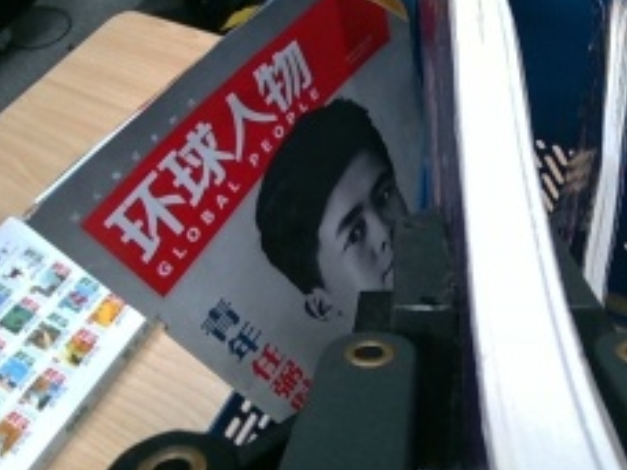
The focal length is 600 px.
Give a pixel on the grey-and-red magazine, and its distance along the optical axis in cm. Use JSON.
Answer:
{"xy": [248, 232], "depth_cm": 29.9}

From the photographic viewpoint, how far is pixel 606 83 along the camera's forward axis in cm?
21.5

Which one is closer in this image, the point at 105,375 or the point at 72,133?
the point at 105,375

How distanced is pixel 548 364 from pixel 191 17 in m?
1.876

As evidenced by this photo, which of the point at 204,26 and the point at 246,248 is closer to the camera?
the point at 246,248

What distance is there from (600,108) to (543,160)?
6.28 inches

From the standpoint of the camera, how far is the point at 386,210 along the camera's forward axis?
0.370m

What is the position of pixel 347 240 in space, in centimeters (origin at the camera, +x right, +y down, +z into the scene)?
(2.1, 0.3, 35.0)

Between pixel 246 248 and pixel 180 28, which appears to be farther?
pixel 180 28

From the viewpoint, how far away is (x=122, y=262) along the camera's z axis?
0.258 metres

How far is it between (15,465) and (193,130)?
317 millimetres

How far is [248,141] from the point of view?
290 millimetres

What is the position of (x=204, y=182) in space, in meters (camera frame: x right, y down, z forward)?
(-0.047, -0.024, 0.278)

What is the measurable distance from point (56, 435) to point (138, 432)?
55mm

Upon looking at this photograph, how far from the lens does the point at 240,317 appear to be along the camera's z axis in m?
0.303

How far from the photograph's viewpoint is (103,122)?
2.193ft

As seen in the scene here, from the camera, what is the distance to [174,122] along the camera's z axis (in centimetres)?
26.2

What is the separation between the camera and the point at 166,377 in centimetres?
48.6
